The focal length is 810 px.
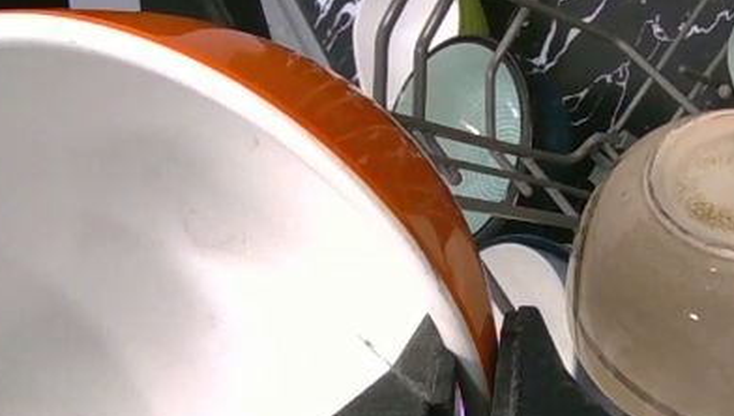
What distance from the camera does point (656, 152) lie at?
0.238 meters

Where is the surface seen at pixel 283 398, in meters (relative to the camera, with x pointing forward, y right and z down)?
(0.176, -0.017, 0.040)

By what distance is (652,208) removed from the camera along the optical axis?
0.743 ft

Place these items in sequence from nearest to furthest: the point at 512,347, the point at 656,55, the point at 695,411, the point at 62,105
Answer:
the point at 512,347 < the point at 62,105 < the point at 695,411 < the point at 656,55

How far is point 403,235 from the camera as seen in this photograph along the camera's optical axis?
0.110 metres

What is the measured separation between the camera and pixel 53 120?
0.483 feet

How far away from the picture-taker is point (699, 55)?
0.387 m

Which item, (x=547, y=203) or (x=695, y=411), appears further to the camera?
(x=547, y=203)

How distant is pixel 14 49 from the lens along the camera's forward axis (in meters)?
0.126

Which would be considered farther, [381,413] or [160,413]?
[160,413]

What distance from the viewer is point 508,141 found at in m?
0.395

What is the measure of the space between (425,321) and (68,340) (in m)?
0.087

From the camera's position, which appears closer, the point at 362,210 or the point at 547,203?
the point at 362,210

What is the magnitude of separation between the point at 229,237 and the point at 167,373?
35 mm

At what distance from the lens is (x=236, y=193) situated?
0.159 meters

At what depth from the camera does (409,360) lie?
112mm

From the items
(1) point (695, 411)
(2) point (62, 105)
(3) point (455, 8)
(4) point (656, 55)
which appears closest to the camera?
(2) point (62, 105)

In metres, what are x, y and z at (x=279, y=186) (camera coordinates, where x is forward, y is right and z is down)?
(0.154, -0.015, -0.004)

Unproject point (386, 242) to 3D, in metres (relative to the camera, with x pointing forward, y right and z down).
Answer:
(0.112, 0.003, 0.005)

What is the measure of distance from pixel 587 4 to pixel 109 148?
363 millimetres

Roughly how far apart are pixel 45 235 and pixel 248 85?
77 mm

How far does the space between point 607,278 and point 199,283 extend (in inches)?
4.90

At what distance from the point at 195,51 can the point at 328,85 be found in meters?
0.020
